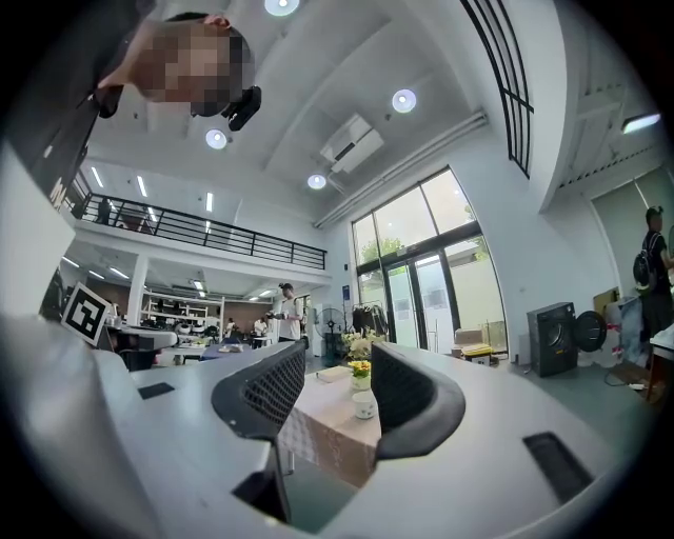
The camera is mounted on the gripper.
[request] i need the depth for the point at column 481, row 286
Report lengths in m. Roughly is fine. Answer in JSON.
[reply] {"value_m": 2.40}
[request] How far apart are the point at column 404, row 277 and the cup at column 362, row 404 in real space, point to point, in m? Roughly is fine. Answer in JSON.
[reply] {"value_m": 3.54}
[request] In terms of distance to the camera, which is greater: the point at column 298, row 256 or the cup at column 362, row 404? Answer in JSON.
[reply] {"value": "point at column 298, row 256"}
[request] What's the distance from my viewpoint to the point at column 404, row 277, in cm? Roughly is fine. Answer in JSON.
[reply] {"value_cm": 367}
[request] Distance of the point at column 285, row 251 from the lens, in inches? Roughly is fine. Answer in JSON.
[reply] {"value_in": 185}
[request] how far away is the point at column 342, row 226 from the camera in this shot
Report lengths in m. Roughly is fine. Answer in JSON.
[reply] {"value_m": 5.30}
